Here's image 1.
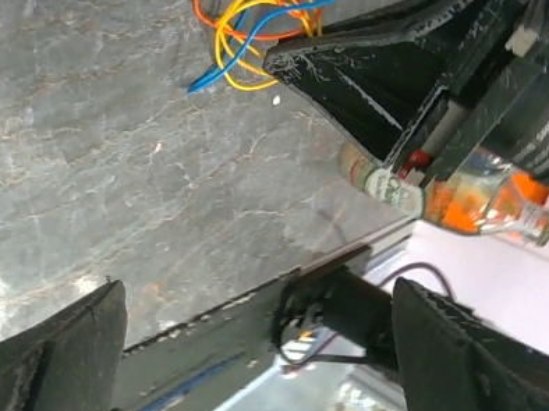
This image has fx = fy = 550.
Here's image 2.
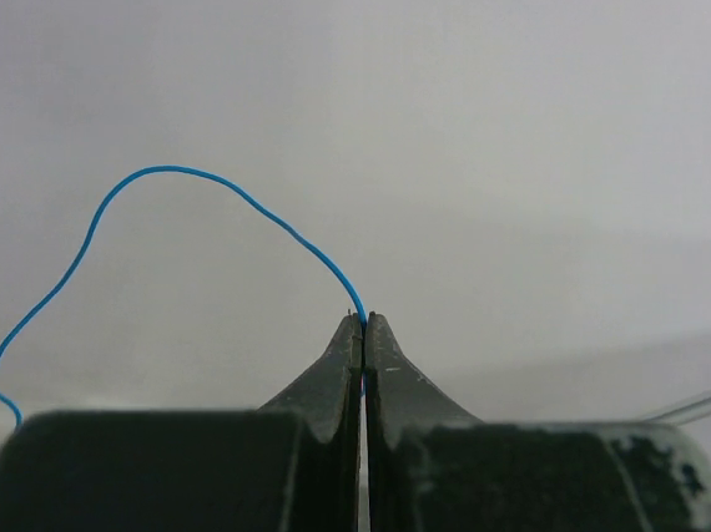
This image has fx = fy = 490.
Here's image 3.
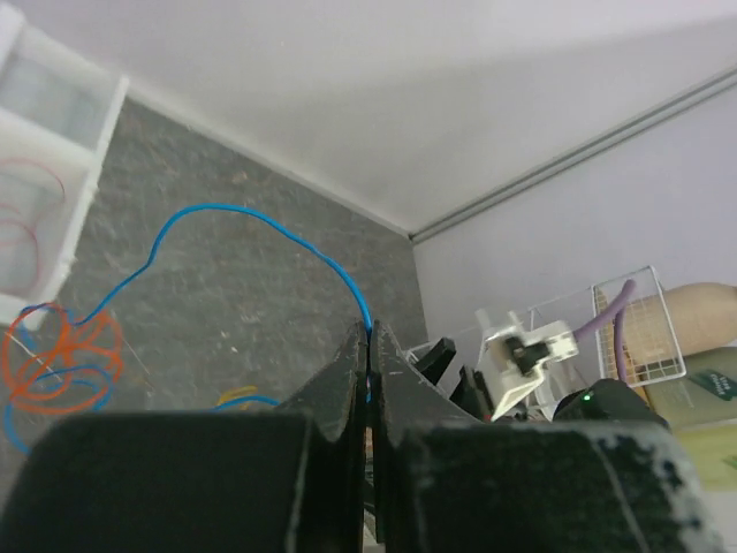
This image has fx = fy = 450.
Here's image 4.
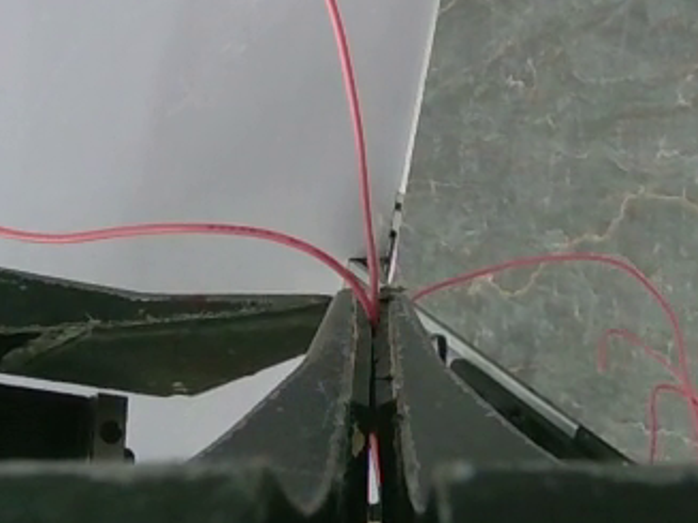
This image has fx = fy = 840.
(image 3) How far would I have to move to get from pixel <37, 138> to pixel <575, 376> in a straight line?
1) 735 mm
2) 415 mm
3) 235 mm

1) 735 mm

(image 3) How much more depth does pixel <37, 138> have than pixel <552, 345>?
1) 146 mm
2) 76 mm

1) 146 mm

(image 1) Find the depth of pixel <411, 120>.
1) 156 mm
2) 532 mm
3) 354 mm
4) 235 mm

4) 235 mm

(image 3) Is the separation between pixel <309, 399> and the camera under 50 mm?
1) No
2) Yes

1) No

